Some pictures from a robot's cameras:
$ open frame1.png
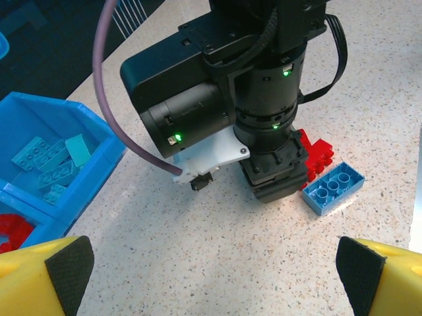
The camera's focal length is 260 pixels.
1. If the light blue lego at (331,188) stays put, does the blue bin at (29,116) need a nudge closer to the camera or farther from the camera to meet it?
Closer
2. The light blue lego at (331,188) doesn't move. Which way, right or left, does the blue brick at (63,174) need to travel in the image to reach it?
Right
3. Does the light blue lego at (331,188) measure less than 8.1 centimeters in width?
Yes
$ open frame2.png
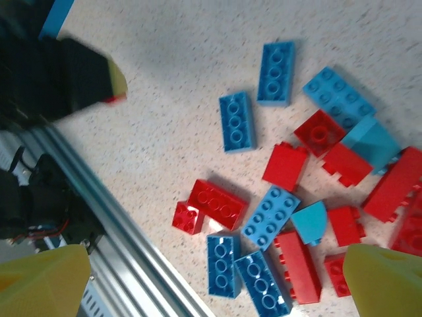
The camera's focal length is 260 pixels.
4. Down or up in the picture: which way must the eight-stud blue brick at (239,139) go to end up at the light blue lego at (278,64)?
Up
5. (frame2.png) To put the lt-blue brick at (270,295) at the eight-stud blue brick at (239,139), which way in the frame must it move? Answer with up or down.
Up
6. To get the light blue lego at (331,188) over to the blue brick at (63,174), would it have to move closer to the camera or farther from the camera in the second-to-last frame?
Farther
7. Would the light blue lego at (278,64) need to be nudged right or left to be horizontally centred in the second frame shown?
Left
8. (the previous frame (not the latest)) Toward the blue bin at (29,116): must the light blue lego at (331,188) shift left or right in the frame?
Left
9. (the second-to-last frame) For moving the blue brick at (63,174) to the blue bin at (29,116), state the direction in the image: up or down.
Up
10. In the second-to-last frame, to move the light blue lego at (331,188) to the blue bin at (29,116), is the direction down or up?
Up
